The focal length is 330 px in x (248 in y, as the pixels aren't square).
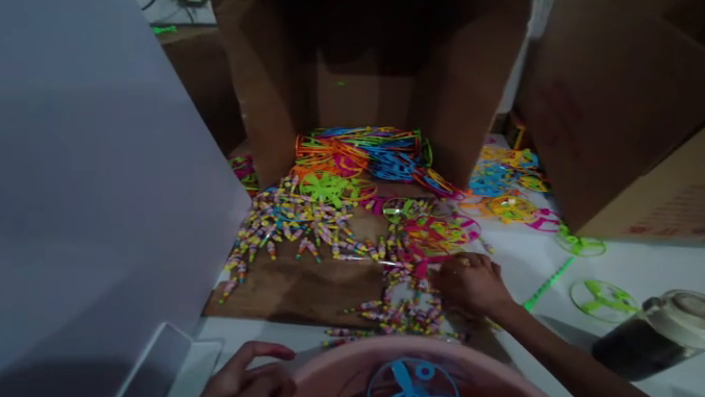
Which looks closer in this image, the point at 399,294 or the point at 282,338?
the point at 282,338

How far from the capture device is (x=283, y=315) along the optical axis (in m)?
0.525

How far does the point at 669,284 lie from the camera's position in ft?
1.862

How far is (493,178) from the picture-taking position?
2.769 ft

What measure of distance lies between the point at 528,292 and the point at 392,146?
1.767 ft

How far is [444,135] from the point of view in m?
0.740

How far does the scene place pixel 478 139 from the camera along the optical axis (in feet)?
2.132

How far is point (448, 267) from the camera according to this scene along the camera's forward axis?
58.9 cm

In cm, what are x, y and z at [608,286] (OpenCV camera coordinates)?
(44.6, 20.2, 55.6)

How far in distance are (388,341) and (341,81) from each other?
0.902 m

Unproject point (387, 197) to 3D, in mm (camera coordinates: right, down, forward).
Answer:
(82, -5, 757)

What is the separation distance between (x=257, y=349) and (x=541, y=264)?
0.520 metres

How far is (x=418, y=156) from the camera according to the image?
32.24 inches

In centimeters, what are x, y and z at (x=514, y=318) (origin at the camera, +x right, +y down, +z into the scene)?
(20.4, 20.0, 41.2)

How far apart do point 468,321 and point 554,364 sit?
0.155m

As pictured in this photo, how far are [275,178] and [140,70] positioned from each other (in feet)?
1.374

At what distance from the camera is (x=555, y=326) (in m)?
0.509

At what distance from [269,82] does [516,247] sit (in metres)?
0.644

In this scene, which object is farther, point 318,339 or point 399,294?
point 399,294

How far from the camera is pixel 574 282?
0.565 metres
